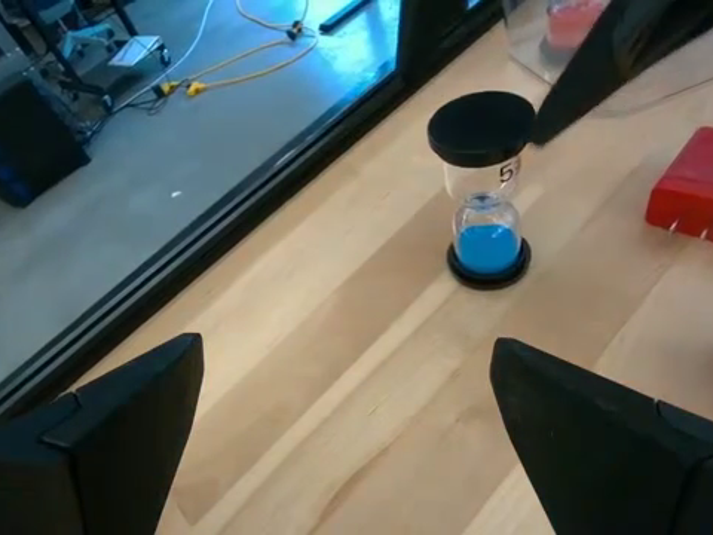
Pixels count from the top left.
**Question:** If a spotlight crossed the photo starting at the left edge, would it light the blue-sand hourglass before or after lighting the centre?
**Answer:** after

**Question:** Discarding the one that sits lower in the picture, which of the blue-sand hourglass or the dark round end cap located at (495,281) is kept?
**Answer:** the blue-sand hourglass

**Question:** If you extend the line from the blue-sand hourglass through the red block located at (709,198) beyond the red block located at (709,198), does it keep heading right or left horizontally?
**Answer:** right

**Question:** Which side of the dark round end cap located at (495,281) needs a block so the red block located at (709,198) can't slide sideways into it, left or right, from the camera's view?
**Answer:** right

